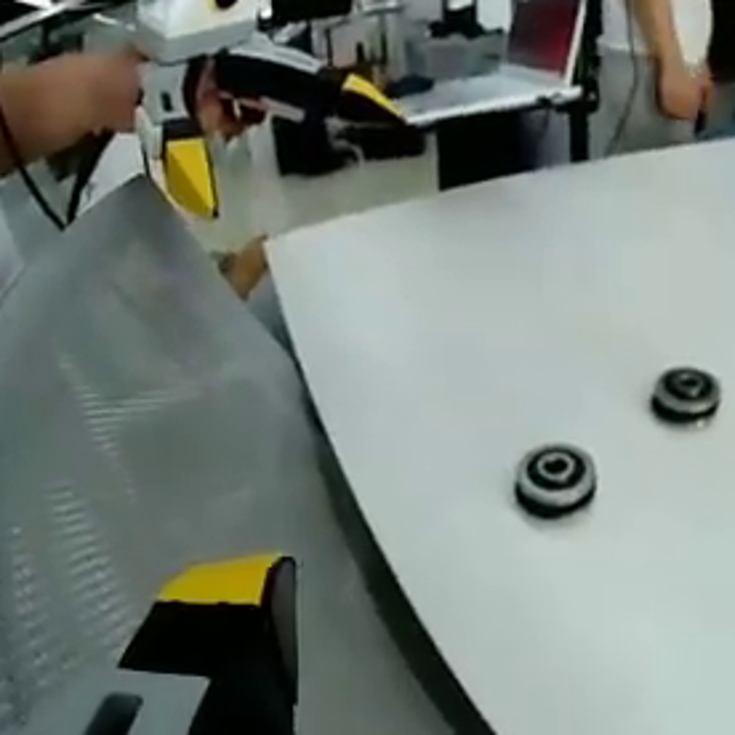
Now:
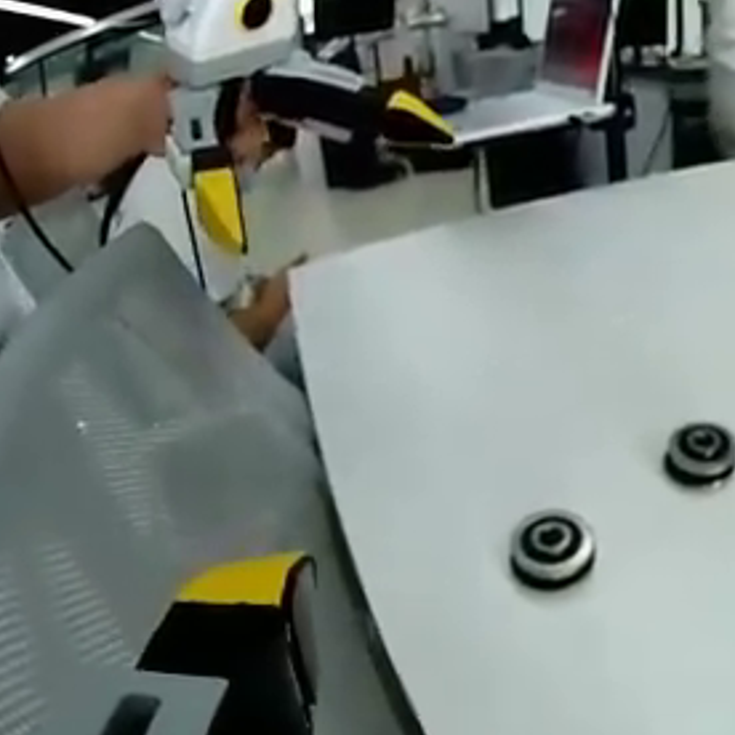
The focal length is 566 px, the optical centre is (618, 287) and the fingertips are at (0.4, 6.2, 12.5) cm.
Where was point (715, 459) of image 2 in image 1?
[698, 398]
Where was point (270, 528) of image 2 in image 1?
[264, 473]
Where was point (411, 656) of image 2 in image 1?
[420, 584]
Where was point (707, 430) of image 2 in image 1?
[691, 373]
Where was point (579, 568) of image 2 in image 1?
[582, 496]
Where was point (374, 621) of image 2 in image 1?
[377, 549]
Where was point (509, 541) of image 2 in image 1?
[515, 471]
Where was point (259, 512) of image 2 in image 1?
[253, 458]
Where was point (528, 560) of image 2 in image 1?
[534, 488]
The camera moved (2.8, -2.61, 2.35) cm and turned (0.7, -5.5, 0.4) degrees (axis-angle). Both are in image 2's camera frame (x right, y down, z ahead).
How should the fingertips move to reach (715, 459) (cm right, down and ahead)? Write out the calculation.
Same point in image 1: (698, 398)
Lens distortion: too large to triangulate
Estimated depth: about 30.6 cm
Right of the camera: about 5.5 cm
Down from the camera: about 9.7 cm
Offset = (right, down, depth) - fingertips = (5.5, 9.7, 30.6) - (0.4, 6.2, 12.5) = (5.1, 3.5, 18.1) cm
Is that point where the fingertips would close? no
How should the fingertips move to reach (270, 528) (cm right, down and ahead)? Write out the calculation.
Same point in image 1: (264, 473)
Lens distortion: too large to triangulate
Estimated depth: about 25.7 cm
Right of the camera: about -19.8 cm
Down from the camera: about 13.8 cm
Offset = (right, down, depth) - fingertips = (-19.8, 13.8, 25.7) - (0.4, 6.2, 12.5) = (-20.2, 7.6, 13.2) cm
Is that point where the fingertips would close? no
